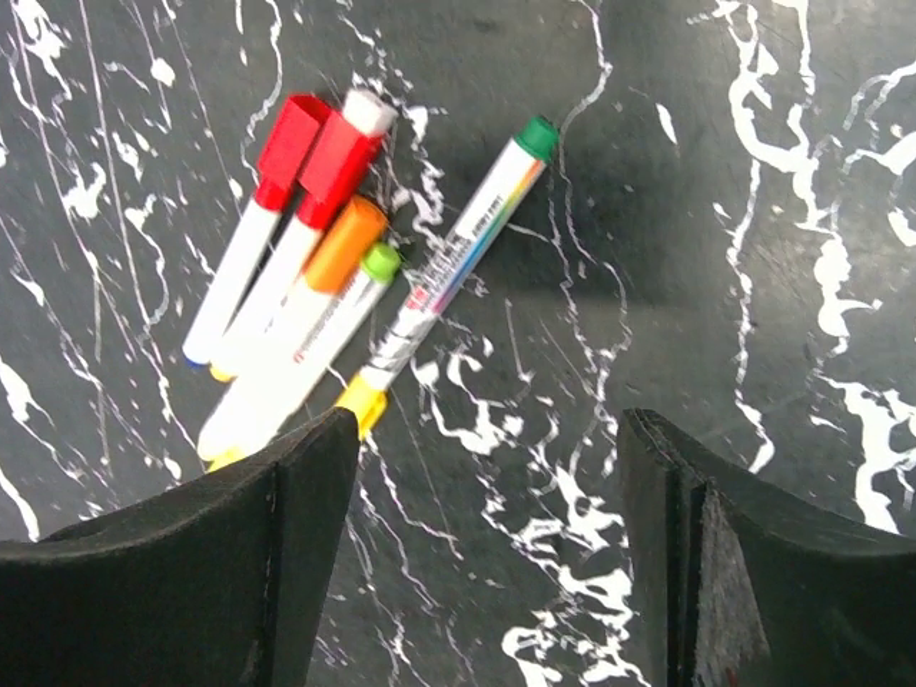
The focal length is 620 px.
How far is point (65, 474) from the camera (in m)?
0.27
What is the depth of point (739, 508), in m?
0.08
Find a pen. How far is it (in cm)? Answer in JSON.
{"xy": [302, 115], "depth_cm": 16.2}
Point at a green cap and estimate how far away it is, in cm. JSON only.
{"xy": [538, 136], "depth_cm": 16.2}
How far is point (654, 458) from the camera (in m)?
0.11
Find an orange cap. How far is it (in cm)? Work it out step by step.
Pixel: (361, 222)
Edges: (315, 289), (374, 204)
Size in the image = √((374 − 315)² + (289 − 204)²) = 103 px
Actual size ≈ 3.2 cm
Depth = focal length × actual size / size in the image = 620 × 3.2 / 103 = 19.3 cm
